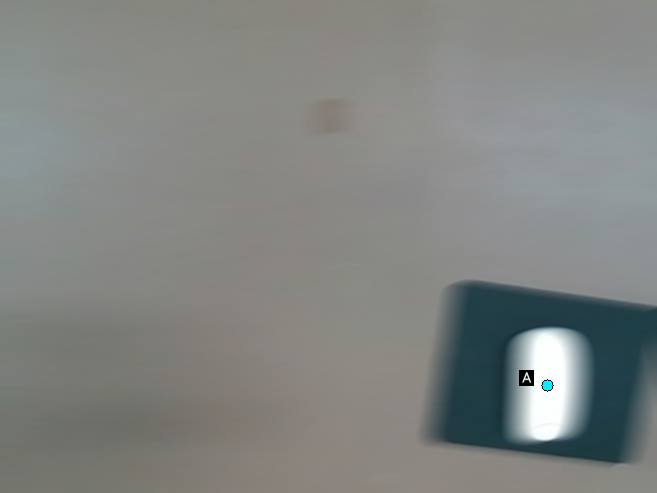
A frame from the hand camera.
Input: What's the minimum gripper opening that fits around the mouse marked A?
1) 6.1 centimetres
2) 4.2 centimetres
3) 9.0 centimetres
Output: 1)
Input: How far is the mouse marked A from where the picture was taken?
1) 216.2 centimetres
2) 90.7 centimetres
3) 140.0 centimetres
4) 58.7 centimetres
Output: 4)
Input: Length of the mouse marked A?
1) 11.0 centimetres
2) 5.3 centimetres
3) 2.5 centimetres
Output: 1)
